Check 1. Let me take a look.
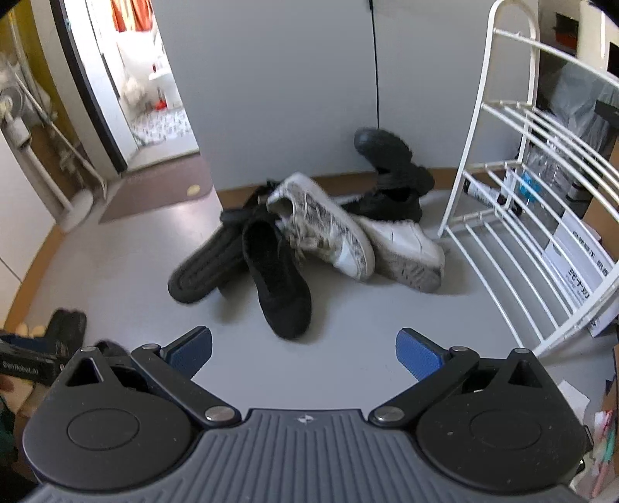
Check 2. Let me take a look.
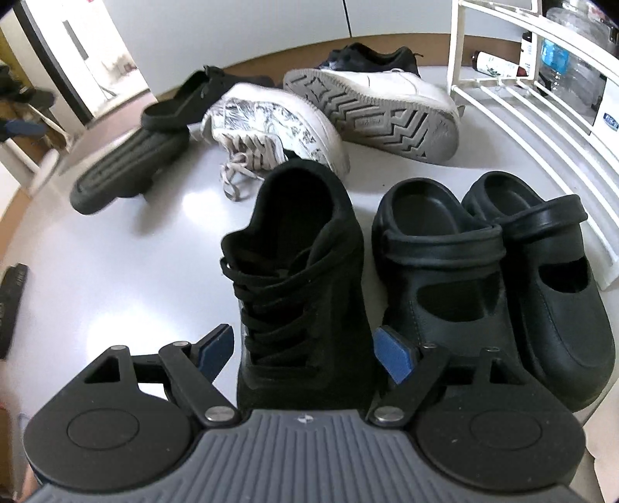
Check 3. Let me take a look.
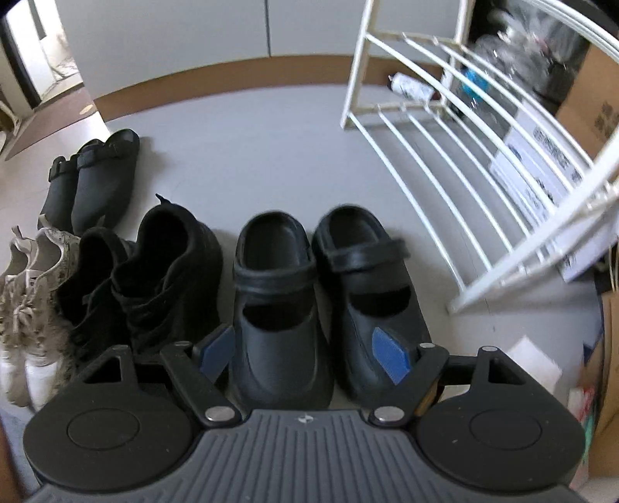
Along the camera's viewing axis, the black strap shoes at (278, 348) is twenty-seven centimetres out.
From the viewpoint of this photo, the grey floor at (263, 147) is fifty-one centimetres away.
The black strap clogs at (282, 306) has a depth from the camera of twenty-eight centimetres.
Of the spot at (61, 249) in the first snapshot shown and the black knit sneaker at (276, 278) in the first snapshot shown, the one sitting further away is the spot at (61, 249) in the first snapshot shown.
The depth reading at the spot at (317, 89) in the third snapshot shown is sixty-two centimetres.
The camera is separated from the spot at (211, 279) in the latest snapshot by thirty-four centimetres.
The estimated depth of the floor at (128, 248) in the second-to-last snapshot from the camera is forty-two centimetres.
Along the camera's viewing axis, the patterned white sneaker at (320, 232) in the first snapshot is sixty-three centimetres out.
